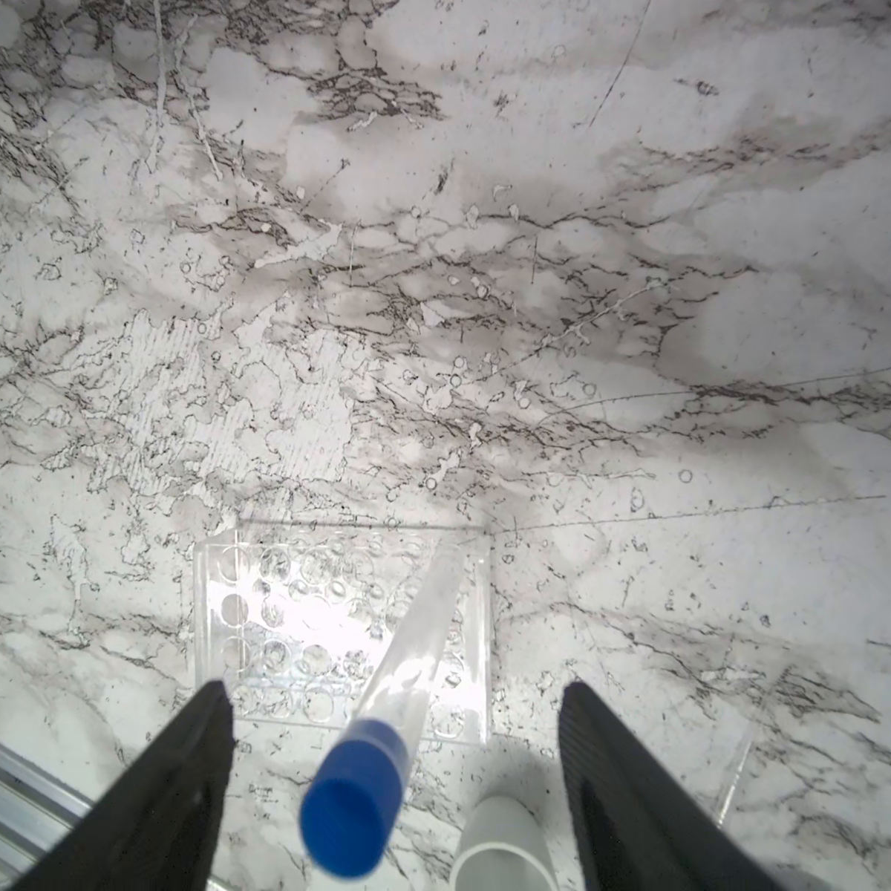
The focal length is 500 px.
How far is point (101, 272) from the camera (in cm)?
27.0
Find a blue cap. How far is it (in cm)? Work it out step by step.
Position in the image: (352, 803)
Edge pixels: (307, 791), (394, 822)
Size in pixels = √((394 - 307)² + (822 - 791)²) = 92 px
Physical size ≈ 1.5 cm
Depth = focal length × physical size / size in pixels = 500 × 1.5 / 92 = 8.2 cm
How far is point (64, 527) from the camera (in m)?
0.279
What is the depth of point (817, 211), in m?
0.204
